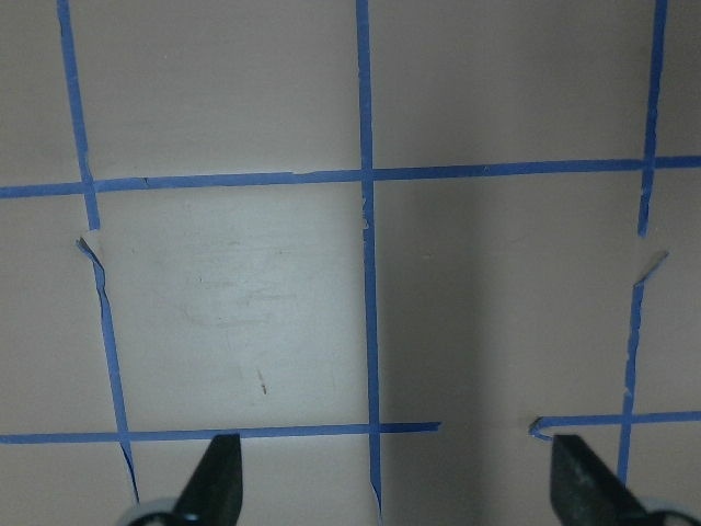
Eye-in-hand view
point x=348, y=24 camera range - 40 cm
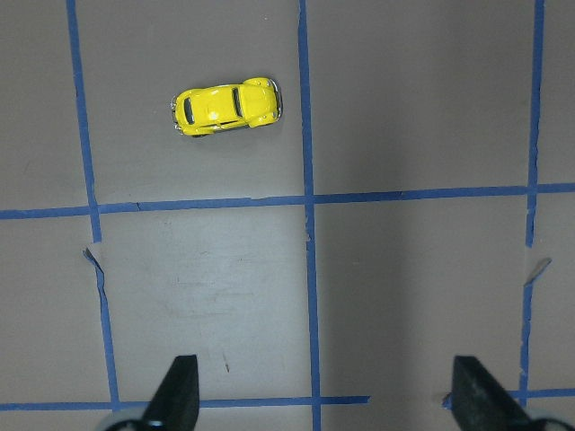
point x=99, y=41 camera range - 43 cm
